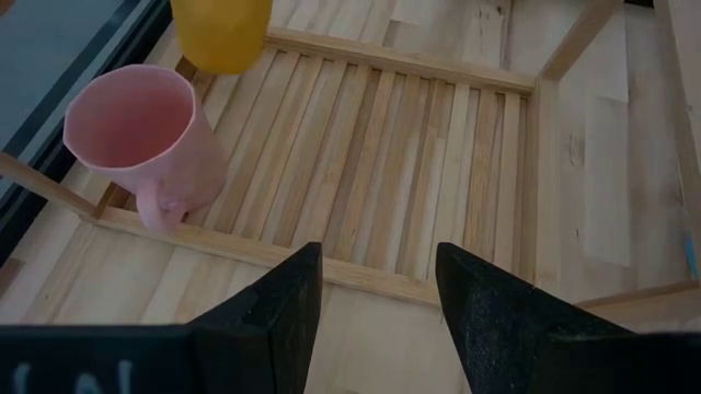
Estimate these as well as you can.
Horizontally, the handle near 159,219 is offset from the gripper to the left.
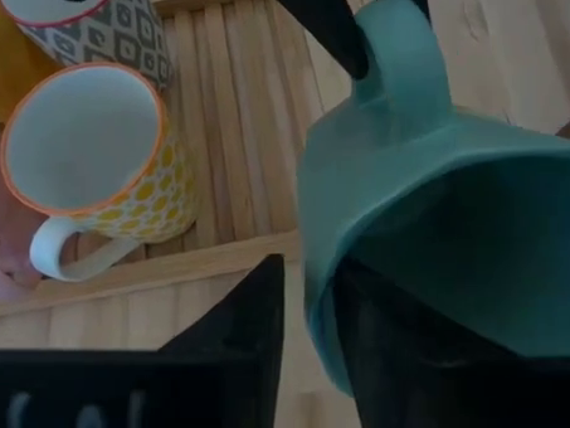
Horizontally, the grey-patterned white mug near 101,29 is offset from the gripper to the left.
